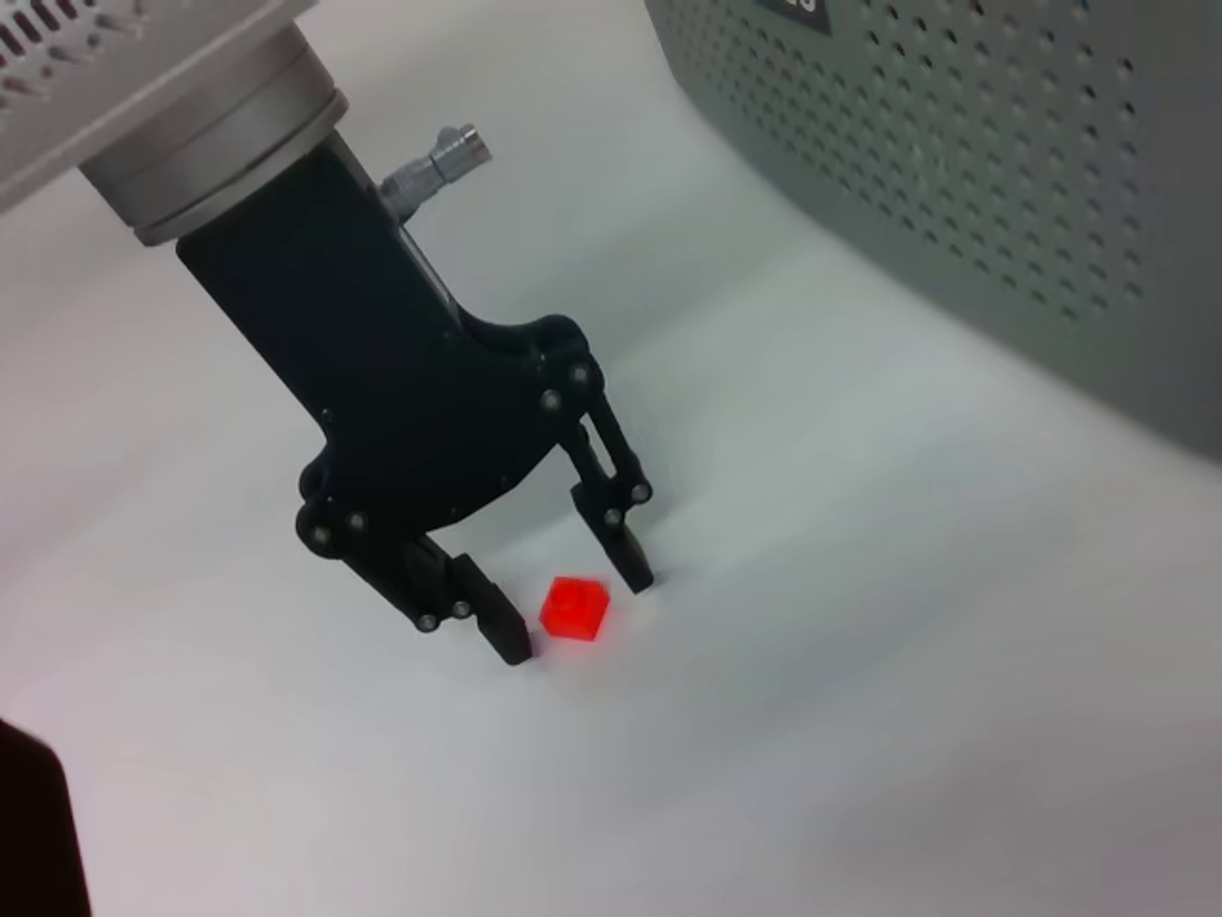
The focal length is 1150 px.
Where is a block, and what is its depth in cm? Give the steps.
Location: (573, 608)
Edge pixels: (543, 605), (606, 612)
Apparent size = √((606 - 543)² + (612 - 605)²) = 63 px
Actual size ≈ 1.9 cm
Distance = focal length × actual size / apparent size = 1150 × 1.9 / 63 = 34.7 cm
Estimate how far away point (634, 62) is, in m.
0.53
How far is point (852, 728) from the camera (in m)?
0.29
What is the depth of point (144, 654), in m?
0.41
